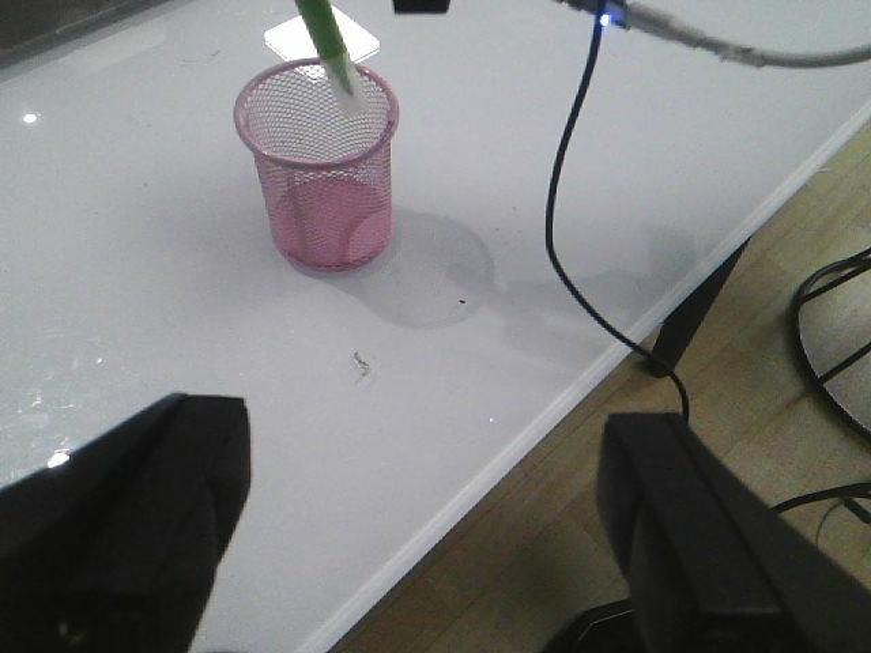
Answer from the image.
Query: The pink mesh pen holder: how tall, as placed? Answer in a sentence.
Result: I'd say 10.2 centimetres.
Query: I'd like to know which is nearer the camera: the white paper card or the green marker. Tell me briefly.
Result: Should be the green marker.
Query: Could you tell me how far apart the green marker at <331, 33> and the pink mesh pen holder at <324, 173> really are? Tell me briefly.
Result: Straight line: 6.8 centimetres.
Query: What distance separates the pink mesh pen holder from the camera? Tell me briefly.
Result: Looks like 34.8 centimetres.
